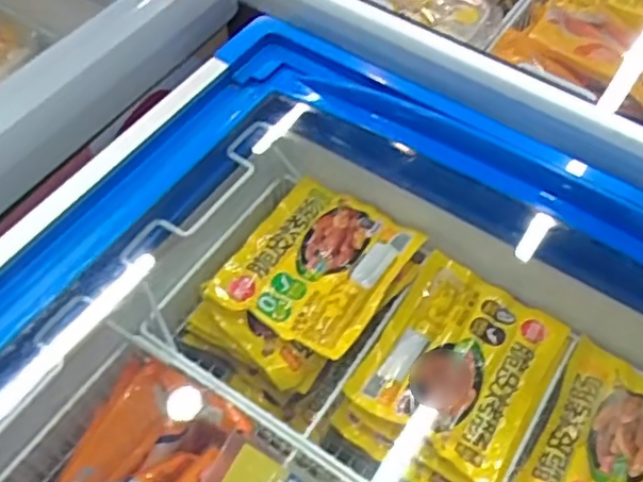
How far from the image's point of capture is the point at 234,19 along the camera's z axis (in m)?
0.85

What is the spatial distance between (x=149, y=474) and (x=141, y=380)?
0.11m

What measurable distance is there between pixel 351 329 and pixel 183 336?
247mm

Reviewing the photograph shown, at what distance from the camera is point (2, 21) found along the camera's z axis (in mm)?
995

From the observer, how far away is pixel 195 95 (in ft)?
2.44

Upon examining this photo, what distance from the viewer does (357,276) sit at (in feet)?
2.46

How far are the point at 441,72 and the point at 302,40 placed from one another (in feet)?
0.55

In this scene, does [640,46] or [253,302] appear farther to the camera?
[640,46]

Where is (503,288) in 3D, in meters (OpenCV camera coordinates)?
(0.212, 0.056, 0.773)

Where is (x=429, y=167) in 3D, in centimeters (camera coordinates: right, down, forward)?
(11.2, -7.6, 69.0)

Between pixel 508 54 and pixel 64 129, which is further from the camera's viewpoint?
pixel 508 54

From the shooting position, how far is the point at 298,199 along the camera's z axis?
81.4 centimetres

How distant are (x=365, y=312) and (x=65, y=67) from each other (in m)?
0.40

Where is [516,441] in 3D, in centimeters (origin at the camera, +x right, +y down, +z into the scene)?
(20.1, 20.6, 67.9)

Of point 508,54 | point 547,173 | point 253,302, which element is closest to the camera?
point 547,173

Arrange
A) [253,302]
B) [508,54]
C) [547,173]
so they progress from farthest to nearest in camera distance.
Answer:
[508,54] → [253,302] → [547,173]

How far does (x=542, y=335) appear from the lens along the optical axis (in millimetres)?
733

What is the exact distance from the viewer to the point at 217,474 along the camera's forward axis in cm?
64.5

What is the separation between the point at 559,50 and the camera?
1016mm

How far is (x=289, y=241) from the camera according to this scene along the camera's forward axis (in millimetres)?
778

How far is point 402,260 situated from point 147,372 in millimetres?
315

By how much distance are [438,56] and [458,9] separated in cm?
34.1

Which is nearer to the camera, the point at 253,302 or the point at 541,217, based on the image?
the point at 541,217
